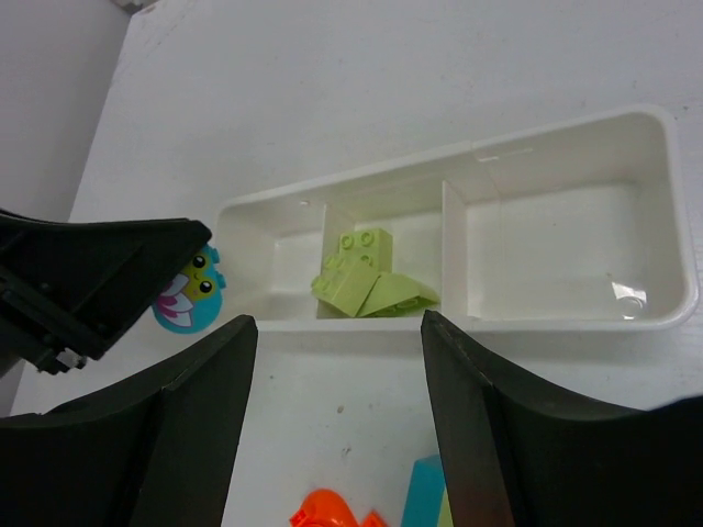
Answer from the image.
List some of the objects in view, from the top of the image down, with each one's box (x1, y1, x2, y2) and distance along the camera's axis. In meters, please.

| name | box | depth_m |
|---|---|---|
| white plastic organizer tray | [215, 105, 698, 332] | 0.241 |
| green toy block | [339, 228, 393, 272] | 0.286 |
| green toy block | [311, 255, 379, 317] | 0.254 |
| green toy block | [357, 273, 439, 317] | 0.257 |

